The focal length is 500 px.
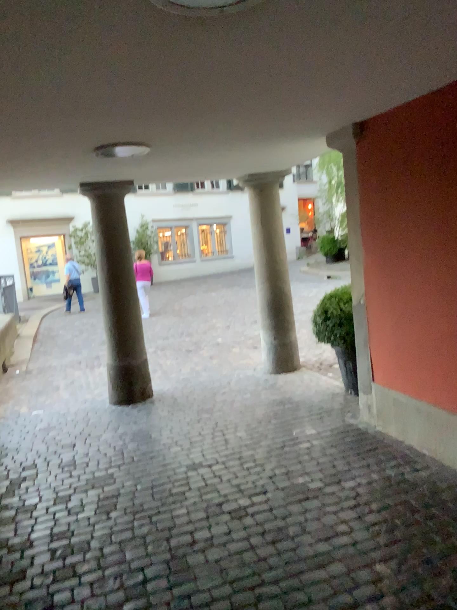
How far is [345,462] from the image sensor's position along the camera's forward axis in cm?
318

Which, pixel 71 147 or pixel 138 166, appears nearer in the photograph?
pixel 71 147

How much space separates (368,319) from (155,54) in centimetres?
250

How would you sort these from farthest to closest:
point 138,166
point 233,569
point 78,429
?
1. point 78,429
2. point 138,166
3. point 233,569

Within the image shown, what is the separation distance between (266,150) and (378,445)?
2.39 meters

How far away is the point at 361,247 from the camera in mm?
3549

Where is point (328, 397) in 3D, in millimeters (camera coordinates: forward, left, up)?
(4539, -909, -895)

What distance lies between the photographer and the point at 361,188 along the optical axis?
3.44m

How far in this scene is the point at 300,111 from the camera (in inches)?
112

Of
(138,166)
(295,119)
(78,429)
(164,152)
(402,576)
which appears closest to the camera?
(402,576)

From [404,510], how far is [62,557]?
1.71m

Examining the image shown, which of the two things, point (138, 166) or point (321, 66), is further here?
point (138, 166)

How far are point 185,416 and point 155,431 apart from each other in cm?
38

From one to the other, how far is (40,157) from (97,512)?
2.31m

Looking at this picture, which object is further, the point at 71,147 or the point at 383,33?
the point at 71,147

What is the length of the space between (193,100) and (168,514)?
2161mm

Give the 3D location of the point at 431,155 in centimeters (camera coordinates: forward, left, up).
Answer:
(280, -113, 80)

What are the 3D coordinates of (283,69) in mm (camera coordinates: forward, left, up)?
(2096, -232, 951)

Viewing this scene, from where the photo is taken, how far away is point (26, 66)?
181 cm

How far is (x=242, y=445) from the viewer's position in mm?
3654

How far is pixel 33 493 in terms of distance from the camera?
3.19m

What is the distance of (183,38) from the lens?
67.1 inches

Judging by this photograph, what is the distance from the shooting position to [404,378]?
10.9 feet
